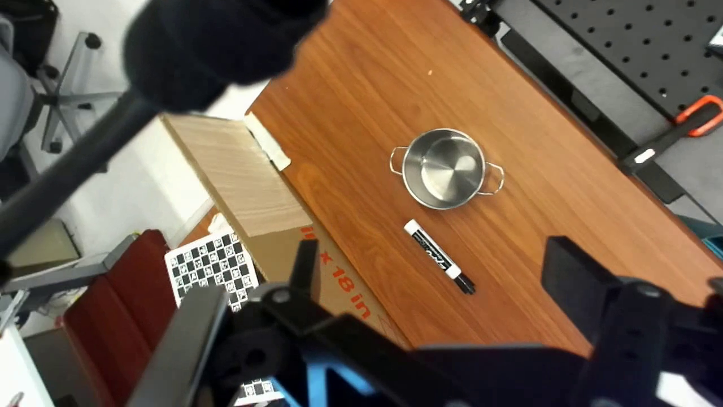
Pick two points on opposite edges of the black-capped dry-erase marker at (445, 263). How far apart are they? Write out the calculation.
Physical span ≈ 12.7 cm
Edges: (407, 222), (473, 293)
Span in the image = √((473 − 407)² + (293 − 222)²) = 97 px
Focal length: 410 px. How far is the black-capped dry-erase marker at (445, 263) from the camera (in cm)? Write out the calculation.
Depth = focal length × physical span ÷ span in the image = 410 × 12.7 ÷ 97 = 53.7 cm
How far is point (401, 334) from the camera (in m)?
0.591
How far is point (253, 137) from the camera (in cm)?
70.6
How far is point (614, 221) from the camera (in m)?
0.472
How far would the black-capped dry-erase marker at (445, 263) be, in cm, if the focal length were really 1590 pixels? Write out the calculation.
Depth = focal length × physical span ÷ span in the image = 1590 × 12.7 ÷ 97 = 208.2 cm
